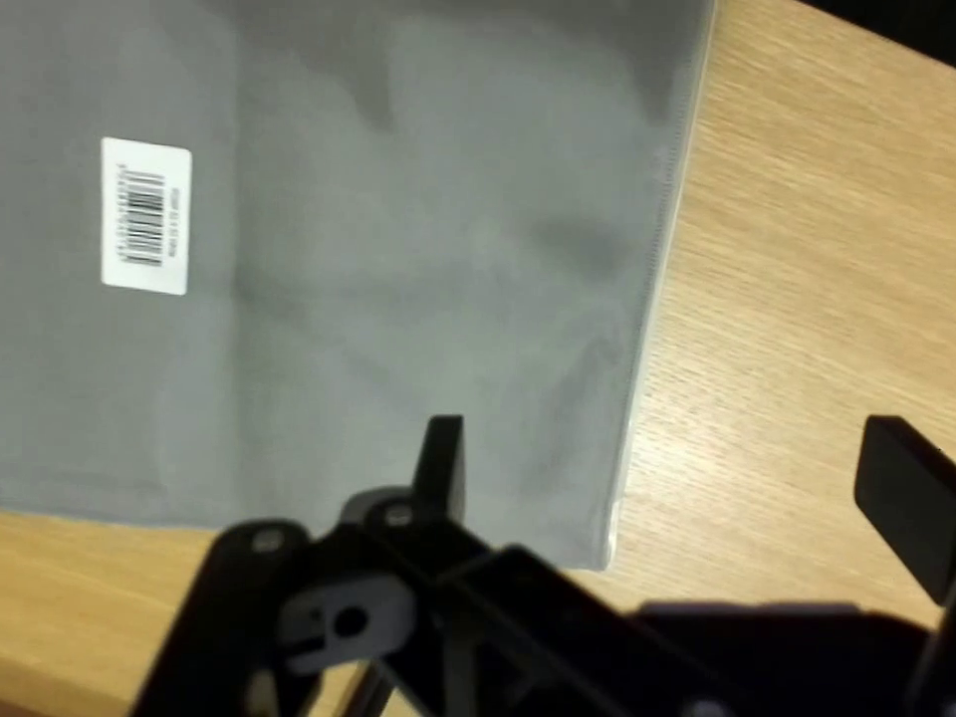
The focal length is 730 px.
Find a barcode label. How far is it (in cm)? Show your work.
Position in the image: (145, 170)
Endpoints: (146, 143), (146, 290)
Span in the image = 290 - 143 = 147 px
Real span: about 5.6 cm
Depth = focal length * real span / span in the image = 730 * 5.6 / 147 = 27.8 cm
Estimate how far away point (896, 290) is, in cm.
30.3
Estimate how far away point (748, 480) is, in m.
0.332
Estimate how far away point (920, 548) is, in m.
0.134
